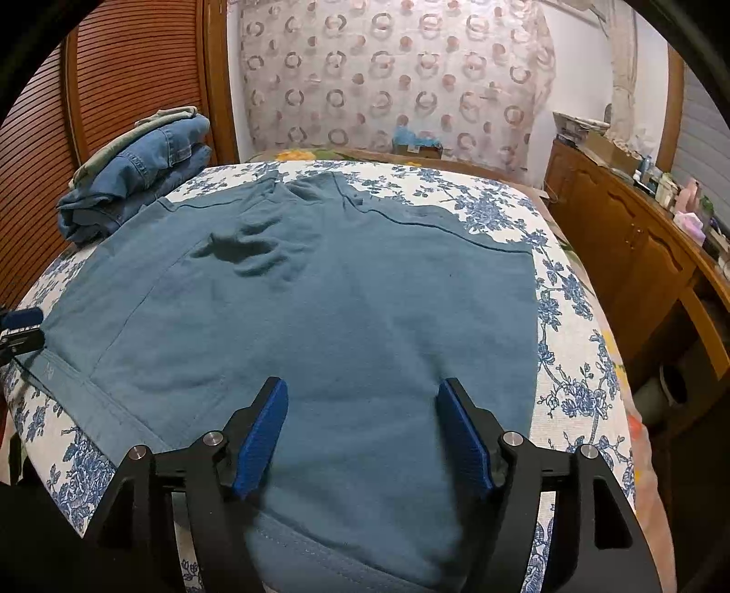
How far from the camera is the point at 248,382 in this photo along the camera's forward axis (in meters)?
0.126

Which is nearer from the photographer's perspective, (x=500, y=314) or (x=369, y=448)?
(x=369, y=448)

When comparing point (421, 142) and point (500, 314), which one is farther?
point (421, 142)

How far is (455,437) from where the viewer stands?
0.308 ft

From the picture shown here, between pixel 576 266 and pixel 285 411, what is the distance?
0.874 metres

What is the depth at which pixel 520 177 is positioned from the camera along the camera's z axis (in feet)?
5.885

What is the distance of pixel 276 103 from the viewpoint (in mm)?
1763

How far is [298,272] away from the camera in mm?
184

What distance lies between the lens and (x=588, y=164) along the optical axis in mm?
1150

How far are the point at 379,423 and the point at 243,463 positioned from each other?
62 mm

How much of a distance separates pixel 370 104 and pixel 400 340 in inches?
86.10

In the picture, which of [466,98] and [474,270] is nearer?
[474,270]

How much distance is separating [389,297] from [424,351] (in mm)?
42

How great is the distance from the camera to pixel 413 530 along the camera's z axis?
79 mm

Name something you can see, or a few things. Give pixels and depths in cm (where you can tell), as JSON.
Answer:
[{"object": "teal pants", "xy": [319, 310], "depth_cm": 15.9}, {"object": "wooden cabinet", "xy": [638, 255]}, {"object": "patterned curtain", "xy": [393, 77], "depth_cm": 151.8}]

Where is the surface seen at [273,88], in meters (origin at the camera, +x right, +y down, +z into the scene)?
(-0.729, -1.788, 1.671)

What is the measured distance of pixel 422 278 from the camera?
17.9 cm

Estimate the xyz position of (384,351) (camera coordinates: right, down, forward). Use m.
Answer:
(0.010, 0.019, 0.138)
